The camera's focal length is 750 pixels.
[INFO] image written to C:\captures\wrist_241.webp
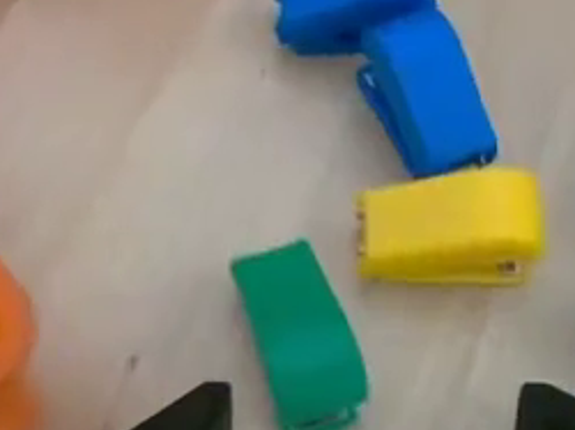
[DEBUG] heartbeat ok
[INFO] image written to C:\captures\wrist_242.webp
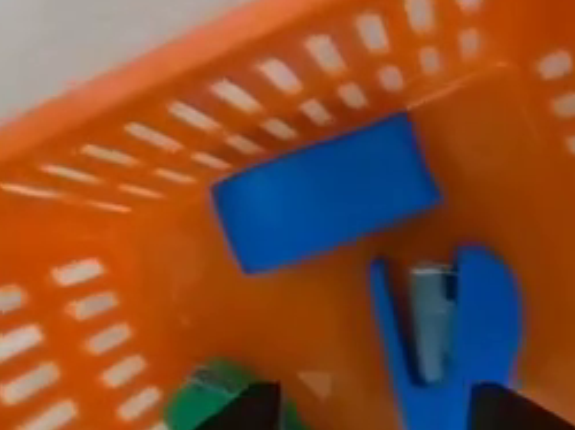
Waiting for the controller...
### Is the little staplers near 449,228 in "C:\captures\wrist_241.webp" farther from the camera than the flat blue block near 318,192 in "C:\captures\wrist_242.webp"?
yes

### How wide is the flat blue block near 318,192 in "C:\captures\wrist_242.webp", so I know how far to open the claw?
0.7 inches

